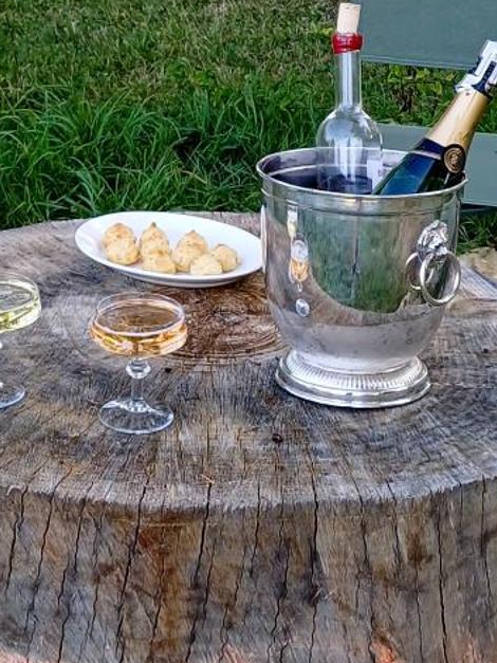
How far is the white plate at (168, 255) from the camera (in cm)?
222.1
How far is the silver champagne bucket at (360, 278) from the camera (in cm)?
165.8
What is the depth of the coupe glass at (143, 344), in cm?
185.5
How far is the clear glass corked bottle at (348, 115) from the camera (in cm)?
180.8
